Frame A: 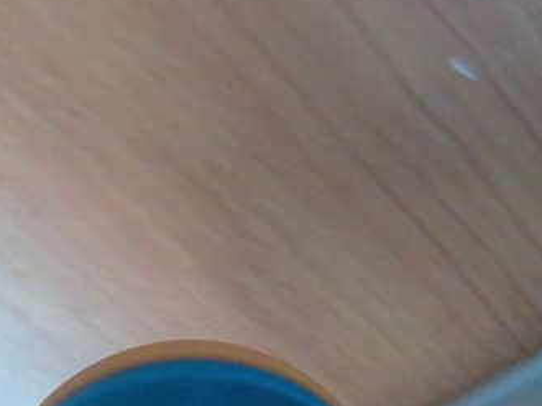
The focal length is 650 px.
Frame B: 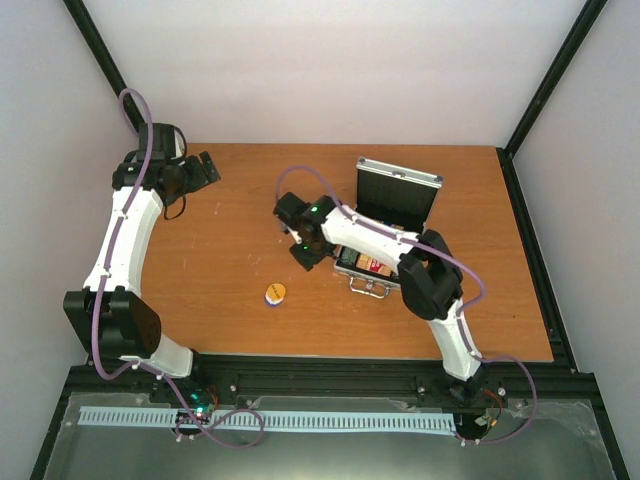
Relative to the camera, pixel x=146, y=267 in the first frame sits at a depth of 151 millimetres.
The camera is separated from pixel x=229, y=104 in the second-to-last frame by 149 millimetres.
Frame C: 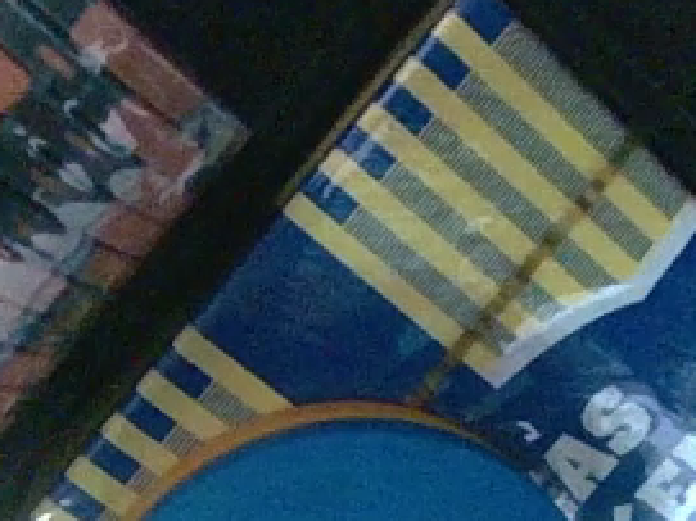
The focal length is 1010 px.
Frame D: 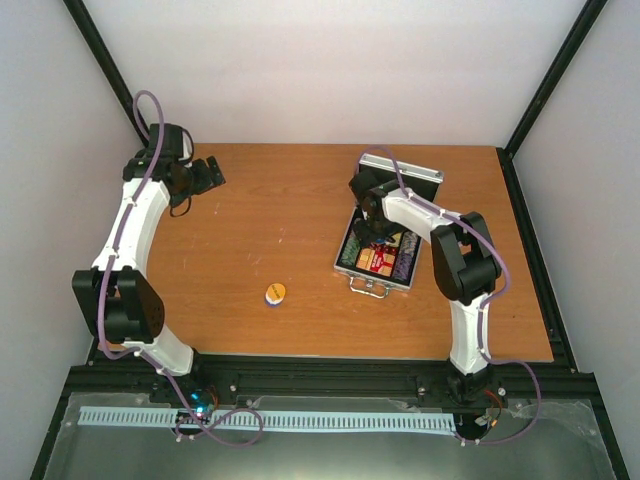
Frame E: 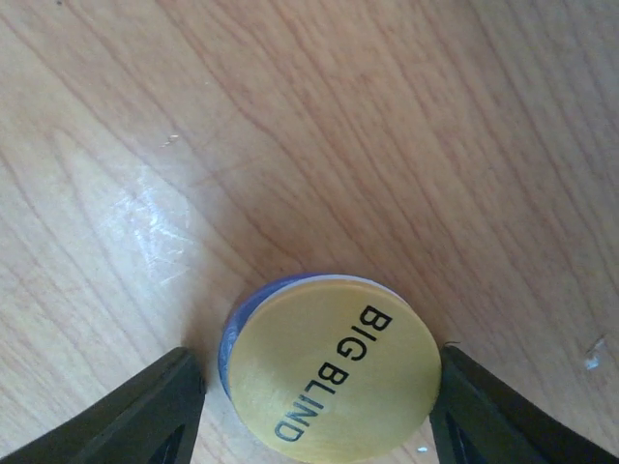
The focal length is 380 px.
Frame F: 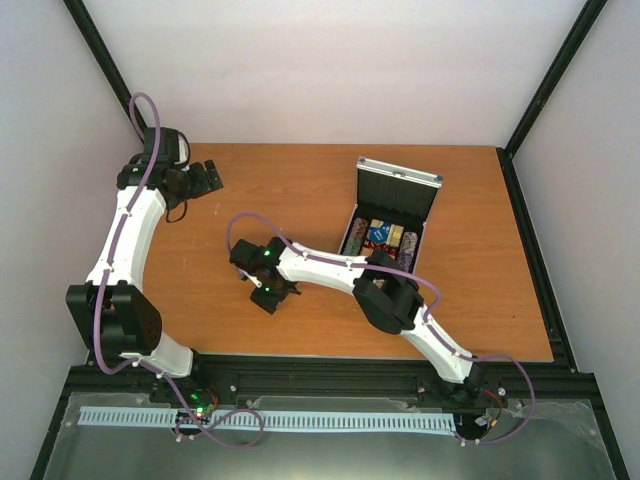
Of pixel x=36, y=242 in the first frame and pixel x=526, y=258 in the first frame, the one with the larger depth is pixel x=526, y=258 in the first frame.
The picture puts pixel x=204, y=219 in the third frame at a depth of 97 millimetres.
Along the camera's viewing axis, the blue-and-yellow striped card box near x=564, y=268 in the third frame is 94 millimetres out.
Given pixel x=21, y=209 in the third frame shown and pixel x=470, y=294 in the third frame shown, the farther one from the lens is pixel x=470, y=294 in the third frame shown.
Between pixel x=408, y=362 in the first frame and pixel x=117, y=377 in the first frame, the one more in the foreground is pixel x=117, y=377 in the first frame.
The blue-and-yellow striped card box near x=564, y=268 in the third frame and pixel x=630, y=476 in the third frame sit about 23 millimetres from each other.
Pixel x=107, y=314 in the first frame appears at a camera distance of 151 millimetres.
